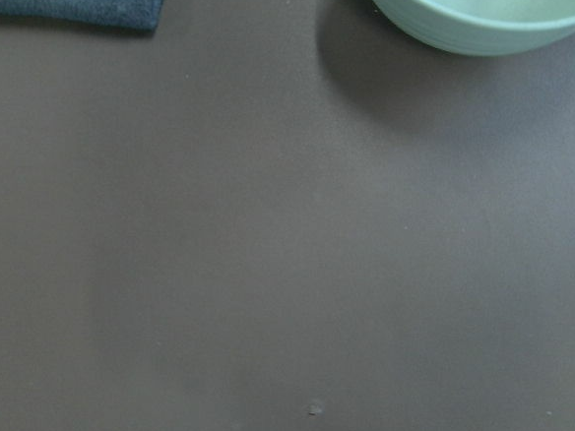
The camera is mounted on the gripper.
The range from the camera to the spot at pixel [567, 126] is 8.6 in.
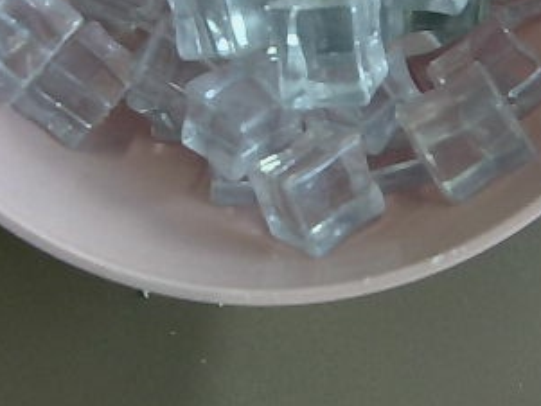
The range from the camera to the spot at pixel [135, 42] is 8.7 in.
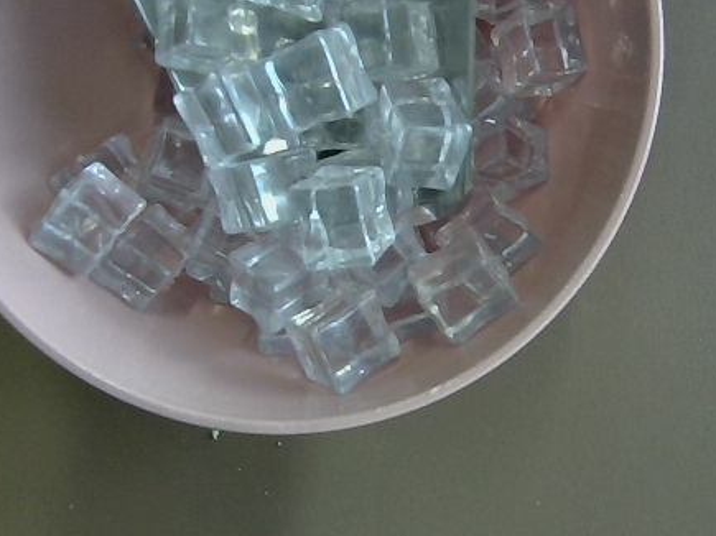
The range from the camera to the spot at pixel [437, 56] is 8.2 in.
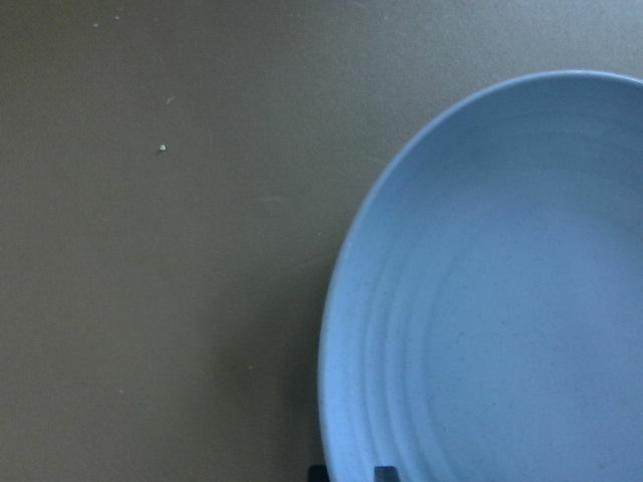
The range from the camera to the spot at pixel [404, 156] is 6.6 in.
